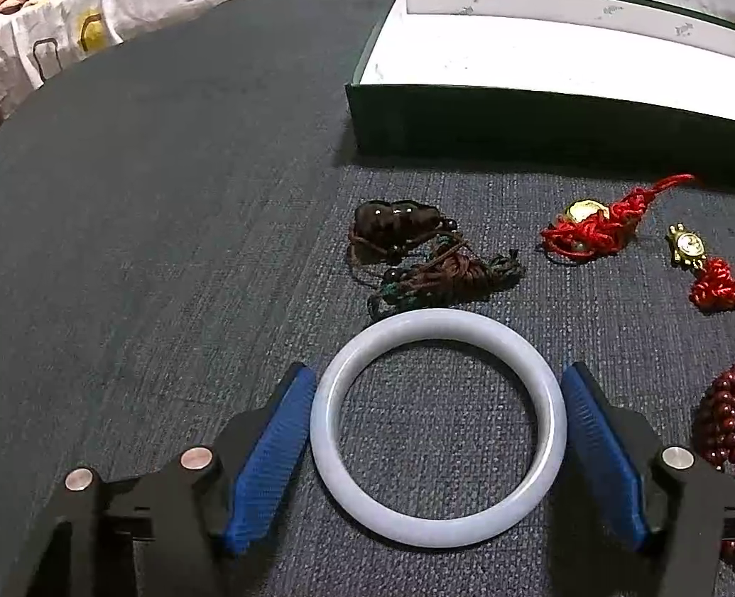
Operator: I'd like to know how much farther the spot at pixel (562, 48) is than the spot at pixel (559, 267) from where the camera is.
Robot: Roughly 4.1 in farther from the camera.
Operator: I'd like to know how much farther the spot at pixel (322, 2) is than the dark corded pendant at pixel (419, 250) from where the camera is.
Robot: Roughly 7.8 in farther from the camera.
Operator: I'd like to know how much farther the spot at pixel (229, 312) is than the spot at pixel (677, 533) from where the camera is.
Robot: Roughly 3.9 in farther from the camera.
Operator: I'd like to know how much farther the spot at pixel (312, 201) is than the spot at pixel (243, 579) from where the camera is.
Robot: Roughly 3.1 in farther from the camera.
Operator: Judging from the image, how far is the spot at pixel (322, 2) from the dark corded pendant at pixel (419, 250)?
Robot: Around 13.3 in.
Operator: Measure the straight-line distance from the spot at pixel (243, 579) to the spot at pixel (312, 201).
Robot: Estimated: 5.5 in.
